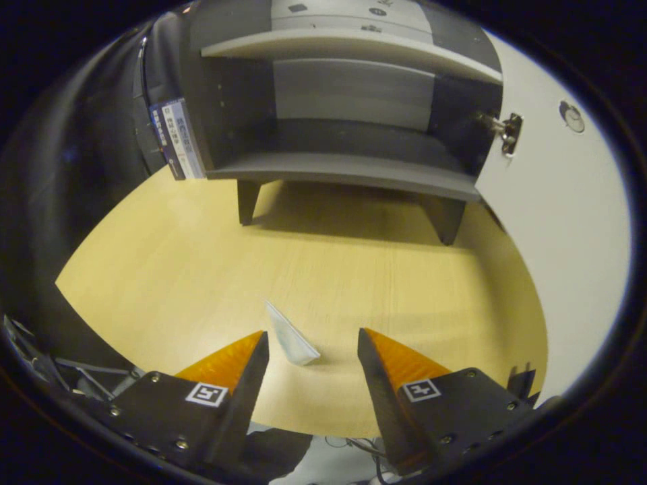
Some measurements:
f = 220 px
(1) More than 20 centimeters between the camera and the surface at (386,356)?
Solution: nope
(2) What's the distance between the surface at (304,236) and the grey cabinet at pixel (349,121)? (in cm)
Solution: approx. 29.9 centimeters
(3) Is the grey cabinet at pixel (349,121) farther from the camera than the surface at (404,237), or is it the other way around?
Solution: the grey cabinet at pixel (349,121)
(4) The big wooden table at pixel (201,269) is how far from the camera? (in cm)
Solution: approx. 26.4 centimeters
